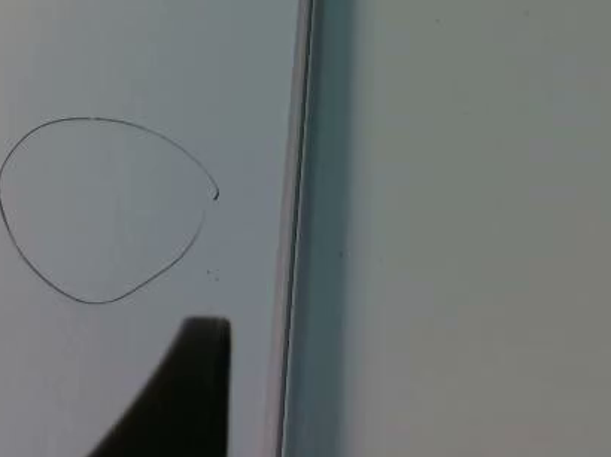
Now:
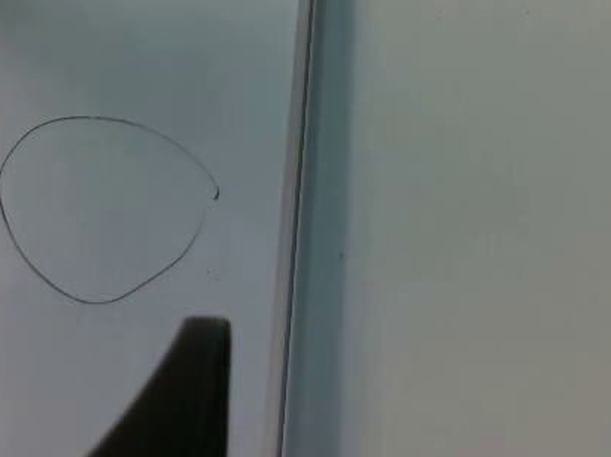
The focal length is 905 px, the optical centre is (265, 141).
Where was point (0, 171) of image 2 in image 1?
[0, 172]
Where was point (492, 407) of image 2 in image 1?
[492, 406]
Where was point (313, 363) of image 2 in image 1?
[313, 363]
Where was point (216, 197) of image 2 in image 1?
[216, 197]
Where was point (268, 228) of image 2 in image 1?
[268, 228]
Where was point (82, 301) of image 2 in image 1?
[82, 301]
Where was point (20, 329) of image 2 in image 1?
[20, 329]
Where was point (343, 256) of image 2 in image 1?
[343, 256]
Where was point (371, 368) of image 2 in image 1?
[372, 367]
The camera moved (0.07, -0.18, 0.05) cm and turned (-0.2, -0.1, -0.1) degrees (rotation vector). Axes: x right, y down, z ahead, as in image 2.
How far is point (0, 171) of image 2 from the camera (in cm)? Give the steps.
Same point in image 1: (0, 172)
Lens distortion: small
With the camera's turn undone = (0, 172) rotated by (0.2, 0.1, 0.1) degrees = (2, 168)
Shift in y = 168 - 171 = -3 px, too small to triangulate
Estimated depth: about 48.7 cm
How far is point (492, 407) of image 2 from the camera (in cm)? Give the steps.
Same point in image 1: (492, 406)
Lens distortion: small
With the camera's turn undone = (492, 406) rotated by (0.2, 0.1, 0.1) degrees = (493, 403)
Shift in y = 403 - 407 = -4 px, too small to triangulate
Estimated depth: about 38.7 cm
